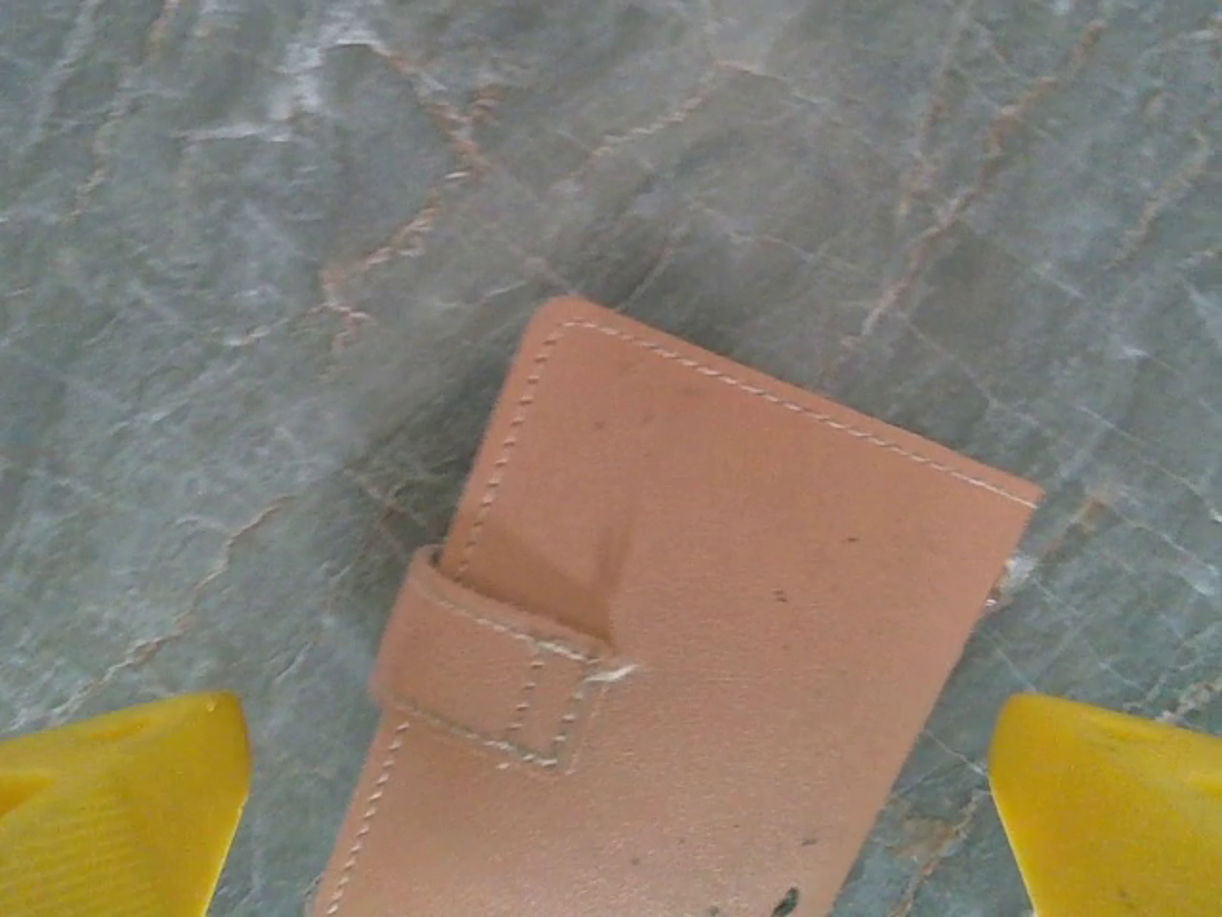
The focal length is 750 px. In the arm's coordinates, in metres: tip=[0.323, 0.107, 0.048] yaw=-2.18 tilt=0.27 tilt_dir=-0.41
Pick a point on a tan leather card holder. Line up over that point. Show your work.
Tan leather card holder: at (764, 633)
Where the gripper would land: (626, 682)
Gap right in the picture ≈ 0.019 m
Gap up in the picture ≈ 0.007 m
Picture right, in the arm's axes = (cos(yaw), sin(yaw)) = (cos(-2.18), sin(-2.18)) = (-0.572, -0.820)
Picture up, in the arm's axes = (-sin(yaw), cos(yaw)) = (0.820, -0.572)
Move = gap right × picture right + gap up × picture up = 0.019 × (-0.572, -0.820) + 0.007 × (0.820, -0.572) = (-0.005, -0.020) m
Goal = tip + move = (0.323, 0.107) + (-0.005, -0.020) = (0.318, 0.087) m
Length of the move = √((-0.005)² + (-0.020)²) = 0.021 m
Lined up before the move (within 0.02 m)? 0.021 ≥ 0.02, so no
